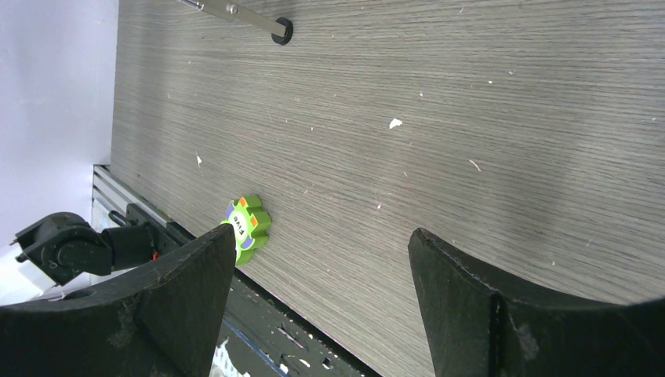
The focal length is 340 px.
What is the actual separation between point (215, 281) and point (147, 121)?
490 mm

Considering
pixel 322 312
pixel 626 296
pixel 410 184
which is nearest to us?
pixel 626 296

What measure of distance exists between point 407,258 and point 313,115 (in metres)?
0.146

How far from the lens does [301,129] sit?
309mm

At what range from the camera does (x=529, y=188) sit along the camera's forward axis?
7.59 inches

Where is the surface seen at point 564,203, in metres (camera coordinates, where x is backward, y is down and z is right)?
(-0.183, 0.006, 0.128)

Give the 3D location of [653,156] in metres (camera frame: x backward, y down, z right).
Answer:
(-0.159, -0.017, 0.154)

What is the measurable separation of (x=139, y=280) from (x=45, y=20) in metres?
0.721

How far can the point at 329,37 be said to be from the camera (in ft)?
0.926

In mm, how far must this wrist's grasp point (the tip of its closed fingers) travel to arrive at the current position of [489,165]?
122

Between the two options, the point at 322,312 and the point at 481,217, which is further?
the point at 322,312

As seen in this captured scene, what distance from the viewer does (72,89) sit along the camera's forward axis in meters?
0.628

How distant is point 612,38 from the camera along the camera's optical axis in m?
0.166

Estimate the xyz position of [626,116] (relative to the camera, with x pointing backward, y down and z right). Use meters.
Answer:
(-0.165, -0.037, 0.146)

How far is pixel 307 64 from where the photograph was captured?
30.1 centimetres

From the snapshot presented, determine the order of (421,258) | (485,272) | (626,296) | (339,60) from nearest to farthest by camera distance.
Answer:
(485,272) → (421,258) → (626,296) → (339,60)

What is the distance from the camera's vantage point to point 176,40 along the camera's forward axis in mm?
454

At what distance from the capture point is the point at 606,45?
16.8 centimetres

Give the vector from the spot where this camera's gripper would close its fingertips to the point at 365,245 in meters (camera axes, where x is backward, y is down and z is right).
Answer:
(-0.120, 0.024, 0.033)

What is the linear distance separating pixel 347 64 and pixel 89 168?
66.2 cm

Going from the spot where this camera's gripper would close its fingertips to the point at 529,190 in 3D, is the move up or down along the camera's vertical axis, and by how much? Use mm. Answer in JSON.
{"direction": "up", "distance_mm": 19}

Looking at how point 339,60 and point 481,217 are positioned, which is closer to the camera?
point 481,217

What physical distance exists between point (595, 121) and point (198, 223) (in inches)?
16.25

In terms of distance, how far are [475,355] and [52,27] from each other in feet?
2.568

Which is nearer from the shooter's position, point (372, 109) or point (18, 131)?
point (372, 109)

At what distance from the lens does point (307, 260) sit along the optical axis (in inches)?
12.30

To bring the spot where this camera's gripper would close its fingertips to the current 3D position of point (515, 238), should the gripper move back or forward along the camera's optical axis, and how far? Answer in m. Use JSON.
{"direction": "forward", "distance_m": 0.050}
